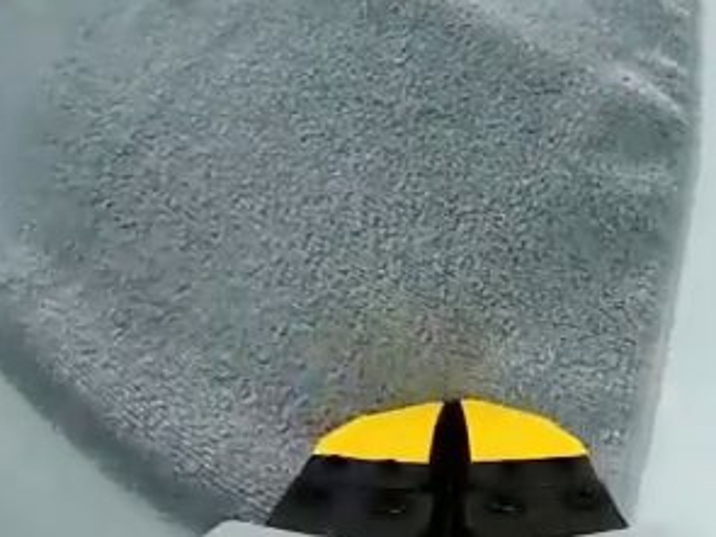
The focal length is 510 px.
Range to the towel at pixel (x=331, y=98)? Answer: around 148 millimeters
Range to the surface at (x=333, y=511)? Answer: around 78 millimeters
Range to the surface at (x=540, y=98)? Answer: around 149 millimeters
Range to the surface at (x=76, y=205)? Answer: around 137 millimeters
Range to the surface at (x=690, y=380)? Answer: around 127 millimeters
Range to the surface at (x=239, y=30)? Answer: around 159 millimeters
